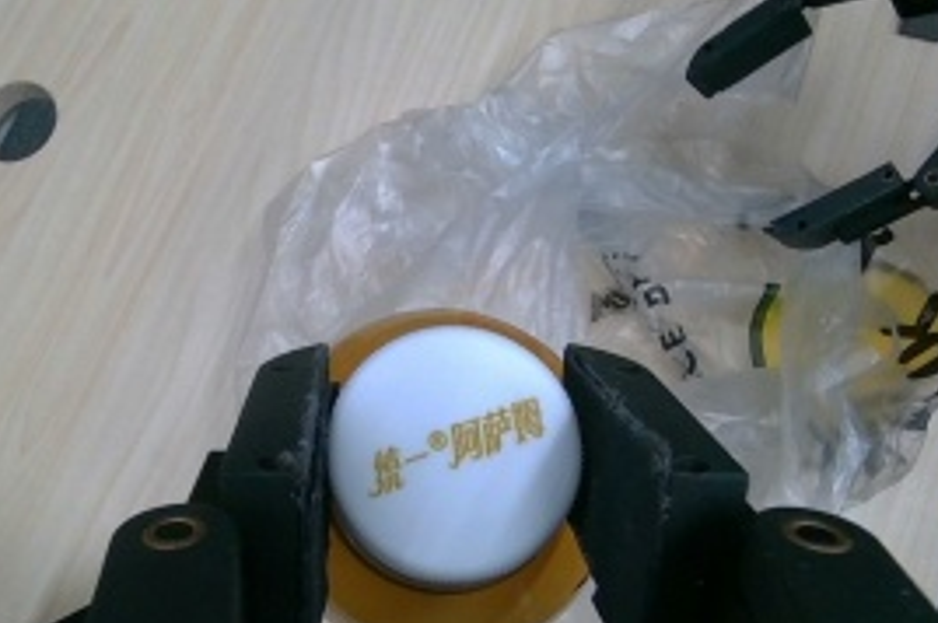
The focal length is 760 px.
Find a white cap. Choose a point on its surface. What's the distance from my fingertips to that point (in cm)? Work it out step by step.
Where the fingertips would meet: pixel (446, 411), depth ~ 11.4 cm
White cap: pixel (456, 449), depth ~ 9.1 cm
Ahead = object depth - fingertip depth = 9.1 - 11.4 = -2.3 cm
Right of the fingertips ~ -0.1 cm
Down from the fingertips ~ 0.3 cm
Distance = sqrt(ahead**2 + right**2 + down**2) = sqrt((-2.3)**2 + (-0.1)**2 + 0.3**2) = 2.3 cm
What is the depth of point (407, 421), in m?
0.092
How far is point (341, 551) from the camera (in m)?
0.095
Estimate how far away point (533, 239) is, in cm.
29.1
